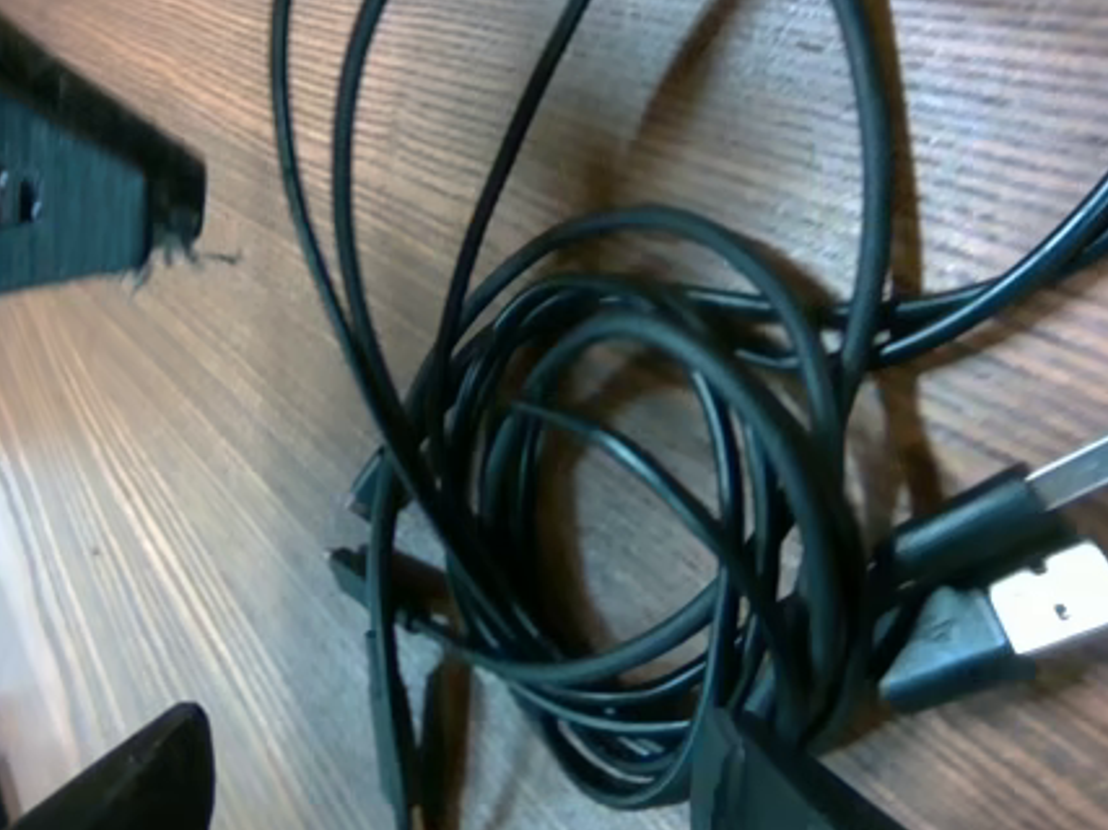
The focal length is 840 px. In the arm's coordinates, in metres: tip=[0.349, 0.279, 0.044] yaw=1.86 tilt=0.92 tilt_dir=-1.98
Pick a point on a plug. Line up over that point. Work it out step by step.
Plug: at (1008, 584)
Where the gripper would land: (702, 689)
Offset right in the image ≈ 0.042 m
Offset up in the image ≈ 0.018 m
Image right, in the arm's axes = (cos(yaw), sin(yaw)) = (cos(1.86), sin(1.86)) = (-0.285, 0.958)
Image up, in the arm's axes = (-sin(yaw), cos(yaw)) = (-0.958, -0.285)
Move = offset right × image right + offset up × image up = 0.042 × (-0.285, 0.958) + 0.018 × (-0.958, -0.285) = (-0.029, 0.035) m
Goal = tip + move = (0.349, 0.279) + (-0.029, 0.035) = (0.320, 0.314) m
Length of the move = √((-0.029)² + 0.035²) = 0.045 m
Lined up before the move (within 0.02 m)? 0.045 ≥ 0.02, so no
